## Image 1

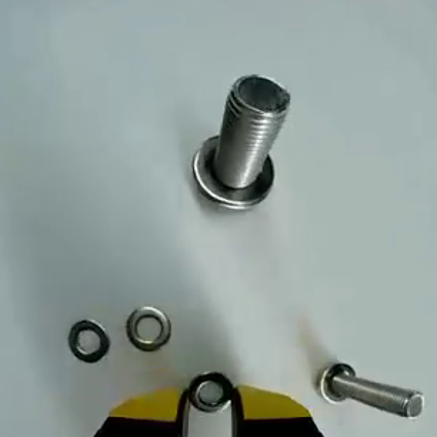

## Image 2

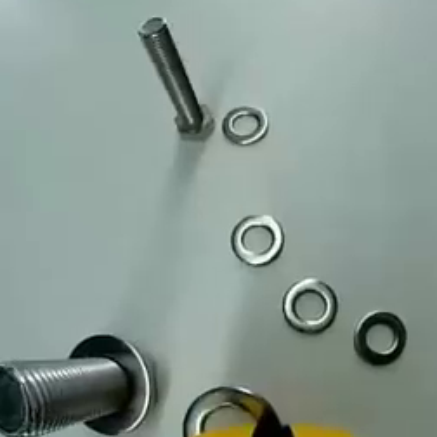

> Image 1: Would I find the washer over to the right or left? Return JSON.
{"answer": "left"}
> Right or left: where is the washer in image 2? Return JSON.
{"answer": "right"}
